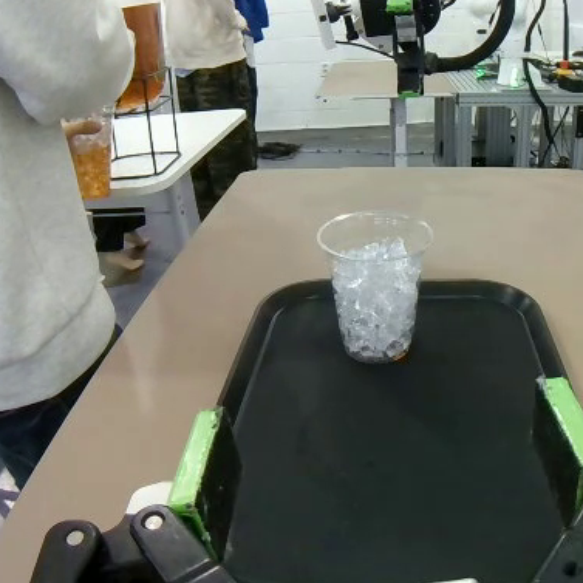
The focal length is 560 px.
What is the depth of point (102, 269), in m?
2.360
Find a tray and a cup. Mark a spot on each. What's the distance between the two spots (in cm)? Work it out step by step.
Tray: pixel (393, 472), depth ≈ 35.3 cm
Cup: pixel (385, 263), depth ≈ 41.0 cm
Difference across the image ≈ 13.8 cm
Depth difference = 41.0 − 35.3 = 5.7 cm
Distance = √(difference across the image² + depth difference²) = √(13.8² + 5.7²) = 14.9 cm
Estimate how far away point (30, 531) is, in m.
0.285
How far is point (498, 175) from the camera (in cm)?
87.9
